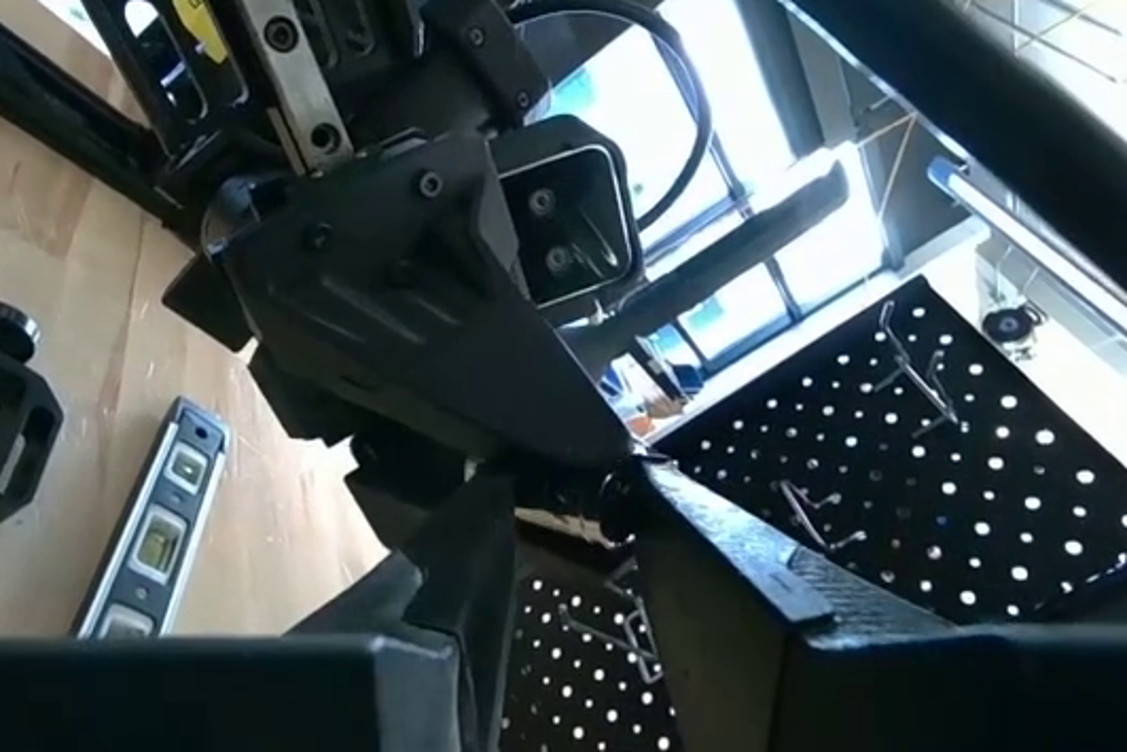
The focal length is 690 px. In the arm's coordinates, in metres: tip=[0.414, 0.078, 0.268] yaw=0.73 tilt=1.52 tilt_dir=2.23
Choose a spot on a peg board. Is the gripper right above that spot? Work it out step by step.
Peg board: pixel (998, 507)
Spot straight below the gripper: (581, 488)
Offset right in the picture ≈ 0.249 m
Offset up in the picture ≈ 0.182 m, ignoring height (the point only appears below the landing spot because of the viewpoint)
Picture right, in the arm's axes = (cos(yaw), sin(yaw)) = (cos(0.73), sin(0.73)) = (0.745, 0.667)
Picture up, in the arm's axes = (-sin(yaw), cos(yaw)) = (-0.667, 0.745)
Move = offset right × picture right + offset up × picture up = 0.249 × (0.745, 0.667) + 0.182 × (-0.667, 0.745) = (0.064, 0.302) m
Goal = tip + move = (0.414, 0.078) + (0.064, 0.302) = (0.478, 0.380) m
Length of the move = √(0.064² + 0.302²) = 0.309 m
Lined up (within 0.02 m)? 0.309 ≥ 0.02, so no
